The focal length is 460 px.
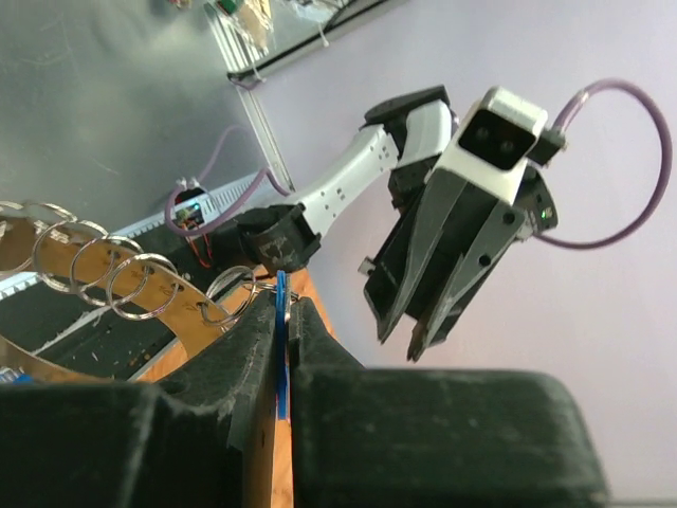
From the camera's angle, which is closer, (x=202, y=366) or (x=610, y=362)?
(x=202, y=366)

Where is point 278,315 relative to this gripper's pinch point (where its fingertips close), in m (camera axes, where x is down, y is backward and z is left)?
(0.000, 0.025, -0.001)

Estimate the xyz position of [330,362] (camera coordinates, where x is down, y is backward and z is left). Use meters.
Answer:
(0.021, -0.088, 0.002)

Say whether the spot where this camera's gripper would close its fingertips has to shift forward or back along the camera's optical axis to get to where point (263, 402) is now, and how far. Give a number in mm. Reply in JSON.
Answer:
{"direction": "back", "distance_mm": 108}

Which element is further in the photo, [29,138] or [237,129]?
[237,129]

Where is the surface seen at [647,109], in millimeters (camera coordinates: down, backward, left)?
(-209, -685, -446)

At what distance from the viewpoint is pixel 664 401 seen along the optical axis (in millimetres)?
828

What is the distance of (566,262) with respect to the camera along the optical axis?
794 millimetres

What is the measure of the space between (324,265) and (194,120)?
0.390 meters

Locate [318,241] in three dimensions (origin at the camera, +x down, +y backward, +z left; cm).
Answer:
(-1.6, -57.7, 2.6)

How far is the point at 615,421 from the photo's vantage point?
866 mm

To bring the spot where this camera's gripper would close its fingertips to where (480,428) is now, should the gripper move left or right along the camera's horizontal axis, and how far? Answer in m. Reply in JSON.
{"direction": "right", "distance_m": 0.027}

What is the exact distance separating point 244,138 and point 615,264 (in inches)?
25.63

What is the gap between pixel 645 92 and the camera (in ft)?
2.234

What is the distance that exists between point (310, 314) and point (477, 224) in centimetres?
20.3

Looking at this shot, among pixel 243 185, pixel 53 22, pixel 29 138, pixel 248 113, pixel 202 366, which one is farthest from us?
pixel 248 113

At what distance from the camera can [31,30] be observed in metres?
0.444

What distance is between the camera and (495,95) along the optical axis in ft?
0.961

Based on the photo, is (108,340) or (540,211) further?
(108,340)

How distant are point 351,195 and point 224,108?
29.5cm

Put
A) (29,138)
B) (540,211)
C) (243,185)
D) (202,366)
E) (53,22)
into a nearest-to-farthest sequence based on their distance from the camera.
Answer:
(202,366)
(540,211)
(29,138)
(53,22)
(243,185)

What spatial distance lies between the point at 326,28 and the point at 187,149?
32.0cm

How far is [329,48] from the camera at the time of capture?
779 millimetres

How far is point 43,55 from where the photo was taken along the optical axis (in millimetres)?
451

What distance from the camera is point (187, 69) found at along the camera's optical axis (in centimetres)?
67.9

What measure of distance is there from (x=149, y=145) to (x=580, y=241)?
683 millimetres

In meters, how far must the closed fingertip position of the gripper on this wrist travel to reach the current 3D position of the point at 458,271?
0.158
